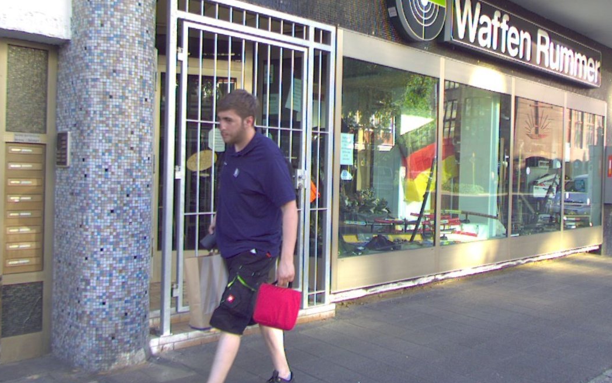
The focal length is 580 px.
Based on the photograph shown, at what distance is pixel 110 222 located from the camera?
12.9 ft

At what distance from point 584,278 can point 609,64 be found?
14.6 ft

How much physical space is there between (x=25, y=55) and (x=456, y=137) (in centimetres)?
627

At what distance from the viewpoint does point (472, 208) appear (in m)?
8.33

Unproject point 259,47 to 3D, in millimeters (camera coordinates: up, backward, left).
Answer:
(1423, -5928, 479)

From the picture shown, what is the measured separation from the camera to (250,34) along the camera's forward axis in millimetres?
4798

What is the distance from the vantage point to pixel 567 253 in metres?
9.93

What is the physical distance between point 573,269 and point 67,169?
725 centimetres

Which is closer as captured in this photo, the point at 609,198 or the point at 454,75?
the point at 454,75

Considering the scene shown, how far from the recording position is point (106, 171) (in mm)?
3902

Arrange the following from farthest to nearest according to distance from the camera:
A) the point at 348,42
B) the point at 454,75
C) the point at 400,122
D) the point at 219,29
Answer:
the point at 400,122, the point at 454,75, the point at 348,42, the point at 219,29

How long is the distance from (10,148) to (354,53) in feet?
10.4

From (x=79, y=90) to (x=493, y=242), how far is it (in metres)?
5.59

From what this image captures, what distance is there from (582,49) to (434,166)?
4056 millimetres

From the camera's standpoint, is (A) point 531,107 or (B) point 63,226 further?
(A) point 531,107

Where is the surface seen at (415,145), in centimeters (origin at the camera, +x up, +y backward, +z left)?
(60, -791, -150)

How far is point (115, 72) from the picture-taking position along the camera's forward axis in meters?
3.91

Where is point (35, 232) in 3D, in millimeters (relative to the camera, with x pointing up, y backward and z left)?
(-284, -4214, 1960)

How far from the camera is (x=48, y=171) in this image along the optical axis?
4261 mm

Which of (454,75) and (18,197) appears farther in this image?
(454,75)

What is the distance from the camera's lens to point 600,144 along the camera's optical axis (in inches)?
412

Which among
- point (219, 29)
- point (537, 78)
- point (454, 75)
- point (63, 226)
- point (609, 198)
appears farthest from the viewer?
point (609, 198)

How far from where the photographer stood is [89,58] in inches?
154
